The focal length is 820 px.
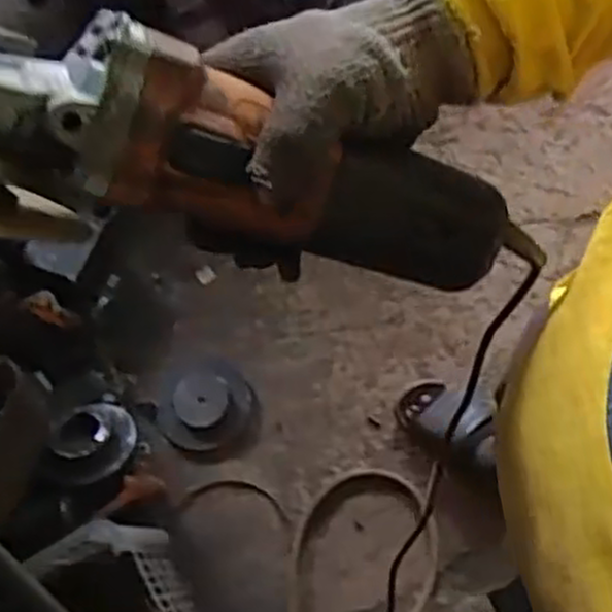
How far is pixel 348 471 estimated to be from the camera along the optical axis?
1231 mm

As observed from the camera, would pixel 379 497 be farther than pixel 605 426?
Yes

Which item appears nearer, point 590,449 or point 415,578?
point 590,449

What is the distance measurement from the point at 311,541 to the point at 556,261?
59.0 centimetres

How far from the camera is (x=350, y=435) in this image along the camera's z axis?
127.1 centimetres

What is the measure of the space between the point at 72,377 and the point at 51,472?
0.655ft

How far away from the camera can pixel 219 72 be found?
0.350 metres

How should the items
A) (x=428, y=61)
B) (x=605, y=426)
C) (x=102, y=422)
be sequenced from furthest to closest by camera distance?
(x=102, y=422)
(x=428, y=61)
(x=605, y=426)

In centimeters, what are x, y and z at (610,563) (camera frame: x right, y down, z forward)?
(10.3, 8.7, 27.1)

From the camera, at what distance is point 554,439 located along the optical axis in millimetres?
302

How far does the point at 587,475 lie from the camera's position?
0.280 meters

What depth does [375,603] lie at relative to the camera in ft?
3.867

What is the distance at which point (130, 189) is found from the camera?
0.327 meters

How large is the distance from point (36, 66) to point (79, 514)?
90.9cm

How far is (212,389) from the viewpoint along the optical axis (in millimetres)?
1264

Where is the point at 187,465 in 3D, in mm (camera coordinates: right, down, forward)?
(-180, 243, 1251)

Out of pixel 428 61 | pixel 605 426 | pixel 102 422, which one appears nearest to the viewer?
pixel 605 426

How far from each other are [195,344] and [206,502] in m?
0.252

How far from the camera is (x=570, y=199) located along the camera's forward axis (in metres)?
1.342

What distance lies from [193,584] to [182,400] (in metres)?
0.272

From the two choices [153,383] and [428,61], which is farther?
[153,383]

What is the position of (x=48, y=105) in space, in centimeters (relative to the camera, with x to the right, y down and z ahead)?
(-9.4, -7.4, 30.5)

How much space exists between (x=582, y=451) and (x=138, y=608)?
89.8 centimetres
